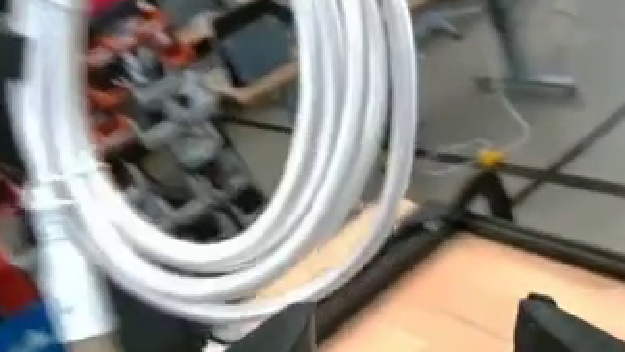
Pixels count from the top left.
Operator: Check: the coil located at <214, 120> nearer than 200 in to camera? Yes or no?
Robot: yes
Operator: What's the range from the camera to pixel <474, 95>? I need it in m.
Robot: 3.431 m
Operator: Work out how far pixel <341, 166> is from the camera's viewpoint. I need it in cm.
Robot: 16.3 cm
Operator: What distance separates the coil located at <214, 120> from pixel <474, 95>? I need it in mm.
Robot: 1605 mm
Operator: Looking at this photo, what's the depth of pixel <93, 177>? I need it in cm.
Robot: 21.8 cm
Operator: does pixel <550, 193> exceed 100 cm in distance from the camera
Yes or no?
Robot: yes
